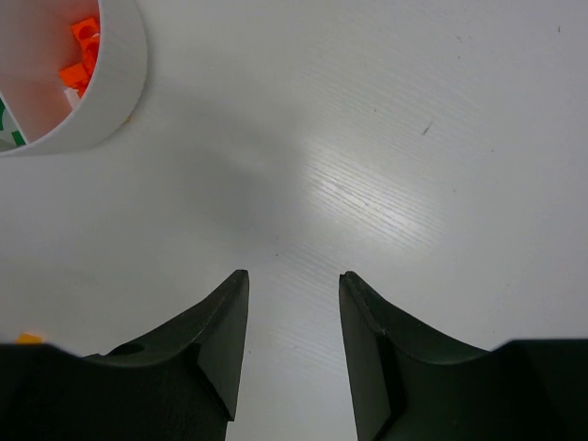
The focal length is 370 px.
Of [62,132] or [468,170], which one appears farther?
[468,170]

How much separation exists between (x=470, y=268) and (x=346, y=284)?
0.24 meters

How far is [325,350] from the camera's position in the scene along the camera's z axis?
335mm

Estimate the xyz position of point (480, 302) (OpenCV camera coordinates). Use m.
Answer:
(0.170, 0.074, 0.331)

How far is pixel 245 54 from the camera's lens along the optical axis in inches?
11.25

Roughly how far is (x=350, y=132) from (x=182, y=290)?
0.638ft

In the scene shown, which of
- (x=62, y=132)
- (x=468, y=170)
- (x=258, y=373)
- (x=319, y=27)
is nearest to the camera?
(x=62, y=132)

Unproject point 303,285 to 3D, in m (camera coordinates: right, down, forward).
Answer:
(0.008, 0.057, 0.322)

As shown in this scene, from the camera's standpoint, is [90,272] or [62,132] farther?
[90,272]

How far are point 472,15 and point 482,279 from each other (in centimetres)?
22.0

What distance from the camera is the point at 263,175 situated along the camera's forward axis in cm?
30.3

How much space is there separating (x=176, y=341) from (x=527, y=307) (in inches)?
13.95

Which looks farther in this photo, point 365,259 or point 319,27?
point 365,259

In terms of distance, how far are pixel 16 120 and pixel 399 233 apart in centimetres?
27.5

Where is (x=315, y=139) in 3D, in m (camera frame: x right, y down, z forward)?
(0.018, -0.065, 0.299)

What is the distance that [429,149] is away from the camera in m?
0.30

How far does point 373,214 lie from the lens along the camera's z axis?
0.31m

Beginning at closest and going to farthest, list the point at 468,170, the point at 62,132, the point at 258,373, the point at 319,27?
the point at 62,132
the point at 319,27
the point at 468,170
the point at 258,373

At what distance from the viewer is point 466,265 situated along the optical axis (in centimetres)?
32.4

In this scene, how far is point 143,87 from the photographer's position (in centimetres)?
28.8

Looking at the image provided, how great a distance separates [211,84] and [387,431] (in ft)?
0.90

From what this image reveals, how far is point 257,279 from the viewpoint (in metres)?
0.32

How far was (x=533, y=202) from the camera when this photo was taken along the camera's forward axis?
0.32 meters
